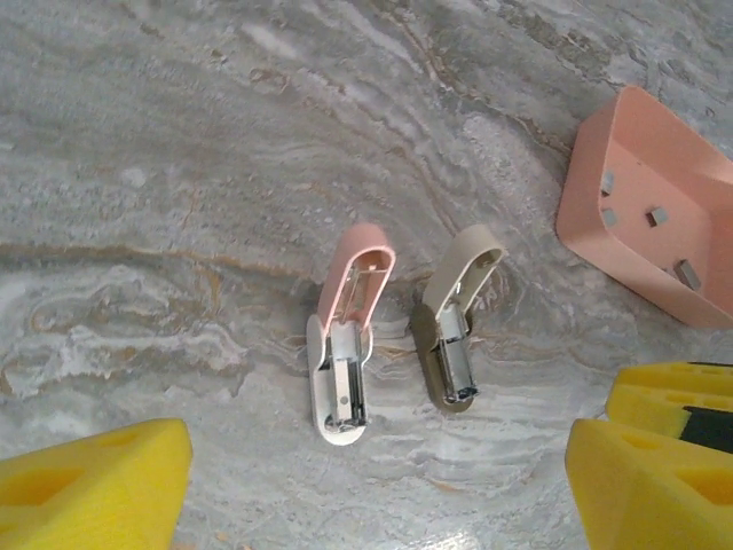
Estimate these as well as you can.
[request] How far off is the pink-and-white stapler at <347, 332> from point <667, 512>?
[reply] About 0.171m.
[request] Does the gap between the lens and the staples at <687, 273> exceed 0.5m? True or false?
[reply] False.
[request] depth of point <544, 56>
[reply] About 0.358m.
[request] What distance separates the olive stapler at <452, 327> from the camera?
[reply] About 0.251m.
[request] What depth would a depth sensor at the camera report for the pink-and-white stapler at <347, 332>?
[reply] About 0.224m.
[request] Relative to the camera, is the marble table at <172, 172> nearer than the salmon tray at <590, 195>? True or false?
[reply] True.
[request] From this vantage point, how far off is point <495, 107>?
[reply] About 0.325m.
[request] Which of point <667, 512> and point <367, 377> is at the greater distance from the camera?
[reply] Point <367, 377>.
